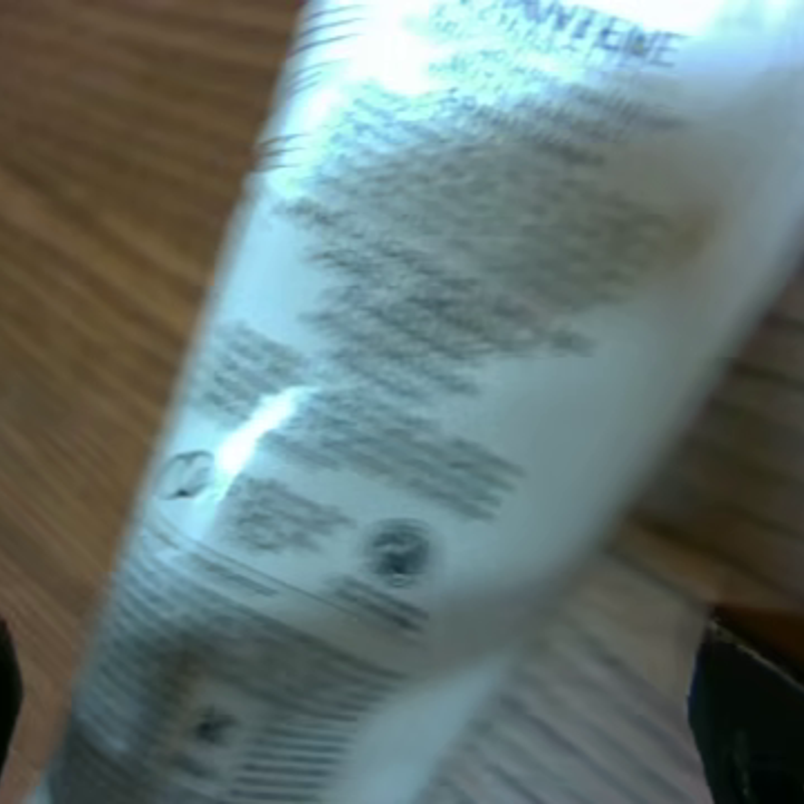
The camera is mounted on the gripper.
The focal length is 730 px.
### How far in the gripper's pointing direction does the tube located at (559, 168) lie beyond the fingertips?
1.3 cm

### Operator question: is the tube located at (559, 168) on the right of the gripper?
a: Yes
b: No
a: Yes

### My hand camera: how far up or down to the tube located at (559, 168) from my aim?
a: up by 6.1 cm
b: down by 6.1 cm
a: up by 6.1 cm

